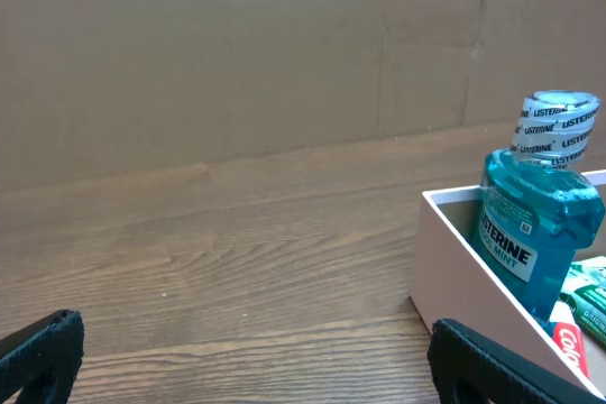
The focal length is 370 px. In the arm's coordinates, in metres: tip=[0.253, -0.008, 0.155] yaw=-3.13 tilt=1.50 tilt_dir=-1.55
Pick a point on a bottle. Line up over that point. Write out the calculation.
Bottle: at (543, 208)
Going straight down, the gripper lands: below the picture
Gap right in the picture ≈ 0.149 m
Gap up in the picture ≈ 0.097 m
Picture right, in the arm's axes = (cos(yaw), sin(yaw)) = (cos(-3.13), sin(-3.13)) = (-1.000, -0.012)
Picture up, in the arm's axes = (-sin(yaw), cos(yaw)) = (0.012, -1.000)
Move = gap right × picture right + gap up × picture up = 0.149 × (-1.000, -0.012) + 0.097 × (0.012, -1.000) = (-0.148, -0.099) m
Target = tip + move = (0.253, -0.008) + (-0.148, -0.099) = (0.105, -0.107) m
Length of the move = √((-0.148)² + (-0.099)²) = 0.178 m
Already lined up (within 0.02 m)? 0.178 ≥ 0.02, so no
